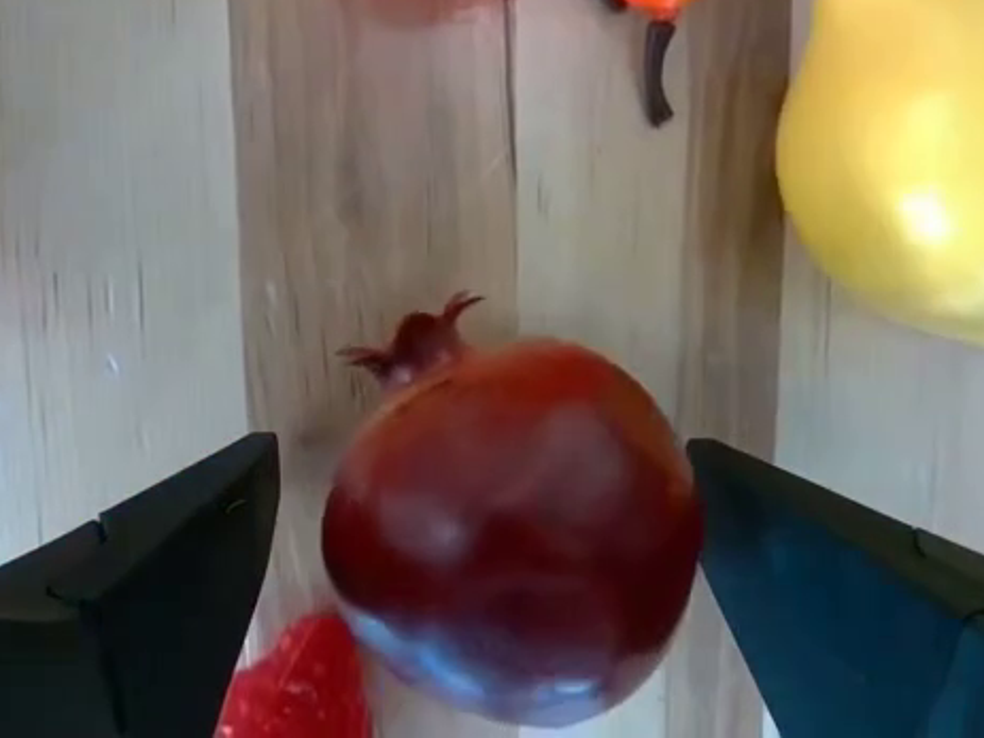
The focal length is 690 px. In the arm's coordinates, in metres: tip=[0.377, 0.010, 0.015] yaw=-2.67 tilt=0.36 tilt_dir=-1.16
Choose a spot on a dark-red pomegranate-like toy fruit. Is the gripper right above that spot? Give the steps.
Dark-red pomegranate-like toy fruit: pixel (509, 530)
Going straight down, the gripper lands at: (486, 480)
Error right in the picture: about -0.001 m
Error up in the picture: about 0.000 m
Picture right, in the arm's axes = (cos(yaw), sin(yaw)) = (cos(-2.67), sin(-2.67)) = (-0.891, -0.454)
Picture up, in the arm's axes = (-sin(yaw), cos(yaw)) = (0.454, -0.891)
Move = error right * picture right + error up * picture up = -0.001 * (-0.891, -0.454) + 0.000 * (0.454, -0.891) = (0.001, 0.000) m
Goal = tip + move = (0.377, 0.010) + (0.001, 0.000) = (0.378, 0.010) m
Distance to move = sqrt(0.001^2 + 0.000^2) = 0.001 m
Lined up (within 0.02 m)? 0.001 < 0.02, so yes
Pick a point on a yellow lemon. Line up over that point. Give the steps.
Yellow lemon: pixel (951, 152)
Going straight down, the gripper lands at: (486, 480)
Error right in the picture: about 0.050 m
Error up in the picture: about 0.042 m
Picture right, in the arm's axes = (cos(yaw), sin(yaw)) = (cos(-2.67), sin(-2.67)) = (-0.891, -0.454)
Picture up, in the arm's axes = (-sin(yaw), cos(yaw)) = (0.454, -0.891)
Move = error right * picture right + error up * picture up = 0.050 * (-0.891, -0.454) + 0.042 * (0.454, -0.891) = (-0.025, -0.060) m
Goal = tip + move = (0.377, 0.010) + (-0.025, -0.060) = (0.352, -0.050) m
Distance to move = sqrt((-0.025)^2 + (-0.060)^2) = 0.065 m
Lined up before moving (within 0.02 m)? 0.065 >= 0.02, so no
